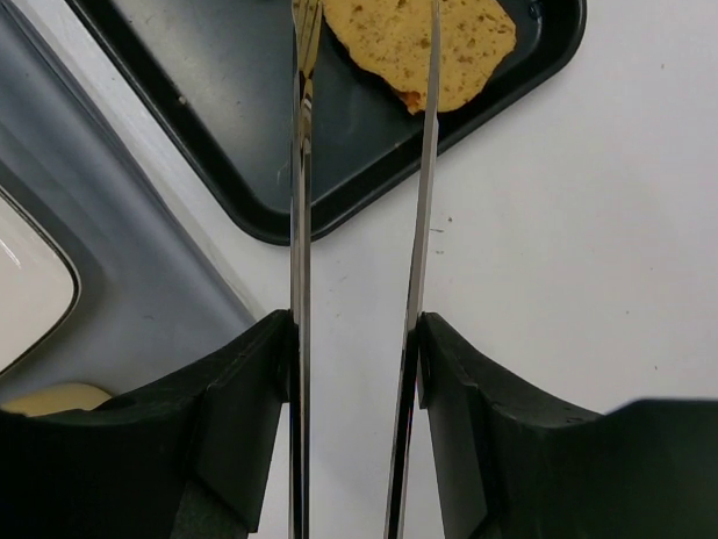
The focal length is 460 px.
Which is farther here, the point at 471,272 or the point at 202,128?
the point at 471,272

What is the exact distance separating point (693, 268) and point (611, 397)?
0.114 meters

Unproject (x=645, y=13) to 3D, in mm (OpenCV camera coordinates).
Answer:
(187, -167, 286)

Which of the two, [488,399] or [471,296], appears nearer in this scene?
[488,399]

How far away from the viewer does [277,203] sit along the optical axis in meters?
0.265

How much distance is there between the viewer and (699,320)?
33.9cm

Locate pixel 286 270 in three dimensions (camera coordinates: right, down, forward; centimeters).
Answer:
(-4.3, 0.0, 27.4)

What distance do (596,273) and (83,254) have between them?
0.323 meters

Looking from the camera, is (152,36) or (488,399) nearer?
(488,399)

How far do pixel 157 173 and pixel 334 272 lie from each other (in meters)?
0.113

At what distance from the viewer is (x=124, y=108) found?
9.57 inches

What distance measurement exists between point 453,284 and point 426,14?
0.159 meters

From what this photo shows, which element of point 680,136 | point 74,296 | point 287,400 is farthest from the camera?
point 680,136

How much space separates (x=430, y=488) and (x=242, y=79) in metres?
0.282

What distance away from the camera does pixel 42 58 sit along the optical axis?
0.725 feet

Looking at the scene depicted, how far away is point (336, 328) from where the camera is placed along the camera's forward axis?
0.287m

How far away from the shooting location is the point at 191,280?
0.831ft

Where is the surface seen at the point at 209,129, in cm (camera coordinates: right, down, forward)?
(-8.2, -7.7, 25.1)

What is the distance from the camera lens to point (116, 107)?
24.2cm

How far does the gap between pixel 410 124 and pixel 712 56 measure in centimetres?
22.2

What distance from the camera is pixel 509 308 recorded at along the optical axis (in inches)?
12.08

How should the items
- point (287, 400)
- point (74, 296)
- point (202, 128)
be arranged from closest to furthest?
1. point (287, 400)
2. point (74, 296)
3. point (202, 128)

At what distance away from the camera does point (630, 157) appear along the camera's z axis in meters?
0.303
